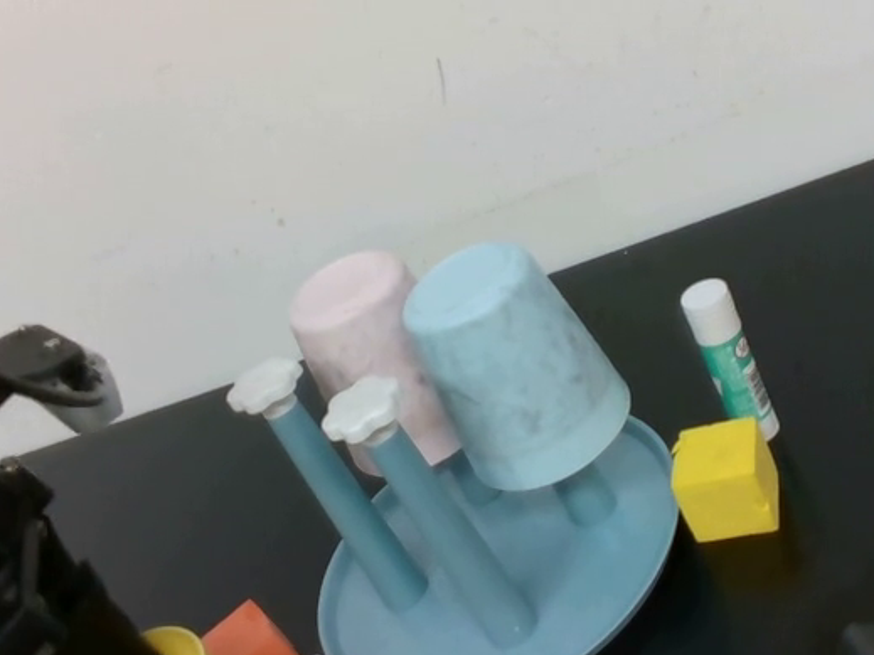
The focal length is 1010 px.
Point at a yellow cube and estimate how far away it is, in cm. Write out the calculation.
Position in the image: (724, 463)
Opposite edges: (715, 422), (734, 535)
Size in the image = sqrt((734 - 715)^2 + (535 - 422)^2) = 115 px
Real size ≈ 4.2 cm
Distance = focal length * real size / size in the image = 1010 * 4.2 / 115 = 36.9 cm
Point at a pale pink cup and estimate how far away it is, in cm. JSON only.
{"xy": [349, 332], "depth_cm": 36.5}
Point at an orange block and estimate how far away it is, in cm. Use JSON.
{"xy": [245, 644], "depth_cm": 39.9}
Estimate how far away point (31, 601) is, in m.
0.293
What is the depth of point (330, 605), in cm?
42.1
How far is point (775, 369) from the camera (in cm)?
42.6
